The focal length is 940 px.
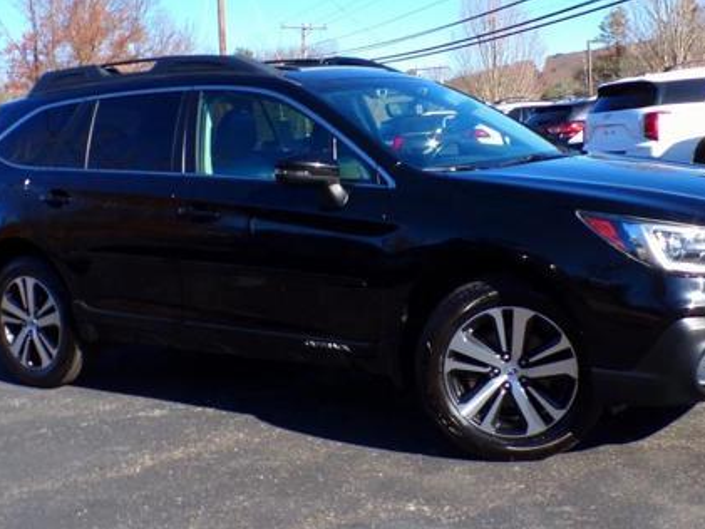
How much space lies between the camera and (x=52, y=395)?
5.73 metres

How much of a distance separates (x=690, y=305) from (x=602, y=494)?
82cm

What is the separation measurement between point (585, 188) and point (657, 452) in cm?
118

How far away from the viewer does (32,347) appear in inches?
232

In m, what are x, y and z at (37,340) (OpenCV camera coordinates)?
(-1.93, 0.47, 5.85)

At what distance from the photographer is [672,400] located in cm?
374

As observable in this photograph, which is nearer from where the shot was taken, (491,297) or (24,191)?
(491,297)

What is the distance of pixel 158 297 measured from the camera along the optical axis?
202 inches

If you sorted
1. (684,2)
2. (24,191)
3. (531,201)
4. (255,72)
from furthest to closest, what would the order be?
(684,2), (24,191), (255,72), (531,201)

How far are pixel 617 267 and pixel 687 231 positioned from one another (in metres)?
0.31

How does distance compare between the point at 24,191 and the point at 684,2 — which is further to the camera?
the point at 684,2

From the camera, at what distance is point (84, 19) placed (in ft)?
106

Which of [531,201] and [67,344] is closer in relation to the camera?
[531,201]

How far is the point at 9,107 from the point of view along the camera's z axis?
6235mm

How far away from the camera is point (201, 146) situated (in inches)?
198

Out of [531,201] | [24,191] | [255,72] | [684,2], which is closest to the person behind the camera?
[531,201]

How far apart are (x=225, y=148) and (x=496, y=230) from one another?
1.67 metres

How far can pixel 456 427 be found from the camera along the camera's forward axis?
4124 mm

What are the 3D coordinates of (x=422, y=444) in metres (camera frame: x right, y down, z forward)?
(0.33, 0.84, 4.41)

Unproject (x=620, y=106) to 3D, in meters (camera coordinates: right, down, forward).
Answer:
(3.81, -2.25, 13.29)

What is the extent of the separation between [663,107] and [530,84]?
33.8 metres

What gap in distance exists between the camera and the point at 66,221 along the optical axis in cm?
552

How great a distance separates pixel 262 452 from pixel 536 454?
4.28 ft
